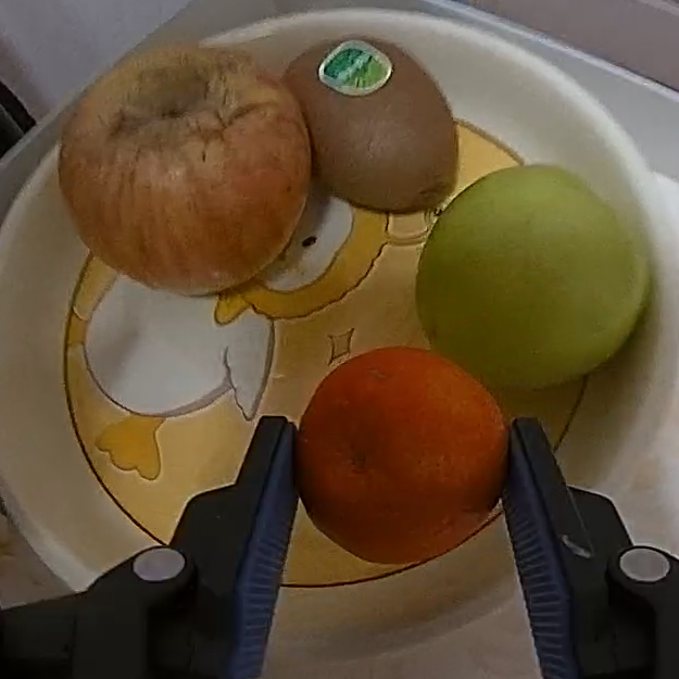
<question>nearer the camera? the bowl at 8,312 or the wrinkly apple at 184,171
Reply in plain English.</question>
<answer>The wrinkly apple, I think.</answer>
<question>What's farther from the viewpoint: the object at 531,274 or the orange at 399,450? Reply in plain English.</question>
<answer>Farther: the object at 531,274</answer>
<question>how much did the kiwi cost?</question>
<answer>i can't tell the kiwi's price from the photo.</answer>
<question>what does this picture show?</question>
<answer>a gripper's two jaws are around an orange fruit at a round dish with a cartoon duck design, which also holds a reddish apple, a kiwi and a round green fruit.</answer>
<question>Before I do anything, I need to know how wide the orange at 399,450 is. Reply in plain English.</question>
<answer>roughly 3.6 centimetres</answer>
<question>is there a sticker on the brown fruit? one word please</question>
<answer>yes</answer>
